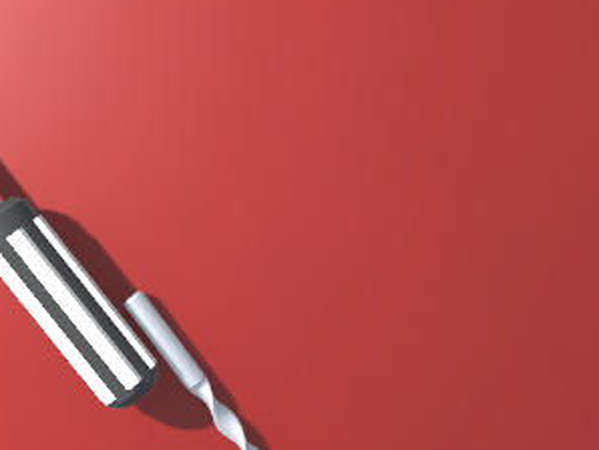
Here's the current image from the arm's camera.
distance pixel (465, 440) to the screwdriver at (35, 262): 155 millimetres.
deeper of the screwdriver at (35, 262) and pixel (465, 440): Pixel (465, 440).
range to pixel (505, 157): 256 millimetres.
